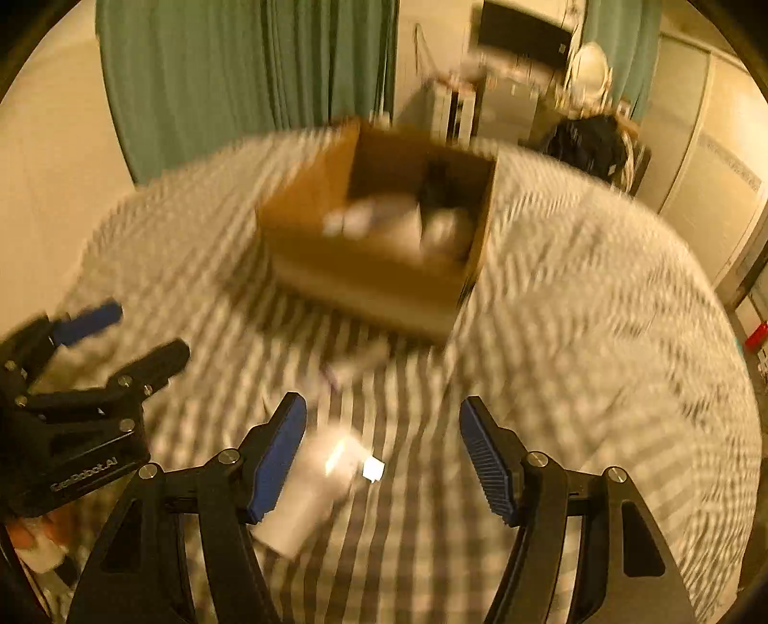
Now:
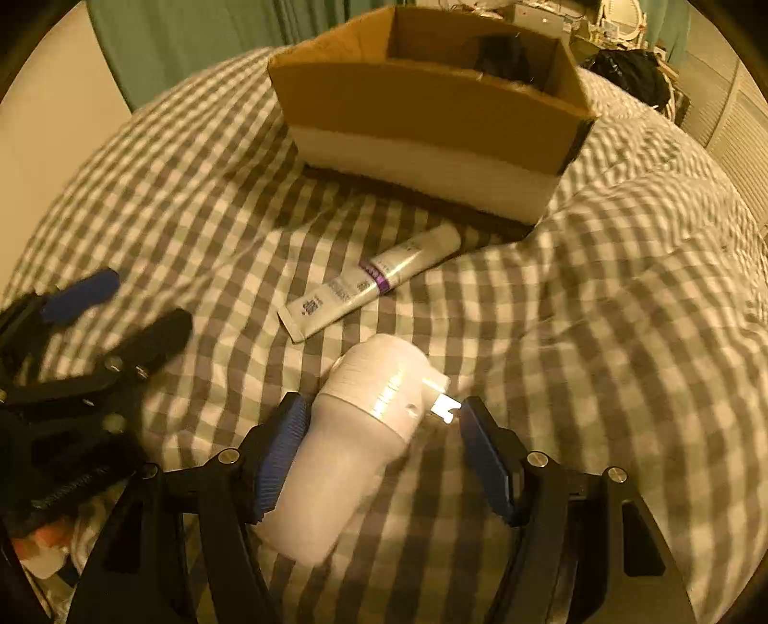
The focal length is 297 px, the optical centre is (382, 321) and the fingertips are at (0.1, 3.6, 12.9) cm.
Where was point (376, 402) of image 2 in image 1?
[328, 461]
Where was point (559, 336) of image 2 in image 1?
[451, 423]
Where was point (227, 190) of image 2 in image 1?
[221, 299]
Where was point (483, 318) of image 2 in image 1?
[400, 411]
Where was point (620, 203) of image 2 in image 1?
[518, 316]
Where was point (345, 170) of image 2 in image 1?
[310, 296]
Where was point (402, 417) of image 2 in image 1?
[339, 473]
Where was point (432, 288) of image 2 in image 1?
[366, 391]
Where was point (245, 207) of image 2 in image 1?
[234, 314]
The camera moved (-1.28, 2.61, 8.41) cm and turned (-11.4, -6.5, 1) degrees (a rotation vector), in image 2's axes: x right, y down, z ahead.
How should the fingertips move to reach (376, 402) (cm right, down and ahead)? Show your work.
Same point in image 1: (328, 461)
Lens distortion: too large to triangulate
Depth by eye ≈ 10.8 cm
Right of the camera = (x - centre x) · depth / focal length = (376 - 382) · 10.8 / 297 = -0.2 cm
Down from the camera = (y - centre y) · depth / focal length = (402 - 321) · 10.8 / 297 = 2.9 cm
Offset = (right, down, depth) - fingertips = (-0.2, 2.9, 10.8) - (0.1, 3.6, 12.9) = (-0.3, -0.7, -2.1) cm
Between the fingers? maybe
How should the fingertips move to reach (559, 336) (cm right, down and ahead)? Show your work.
Same point in image 1: (451, 423)
Lens distortion: too large to triangulate
Depth by eye ≈ 13.2 cm
Right of the camera ≈ 9.0 cm
Down from the camera ≈ 0.7 cm
Offset = (right, down, depth) - fingertips = (9.0, 0.7, 13.2) - (0.1, 3.6, 12.9) = (8.9, -2.9, 0.3) cm
Between the fingers? no
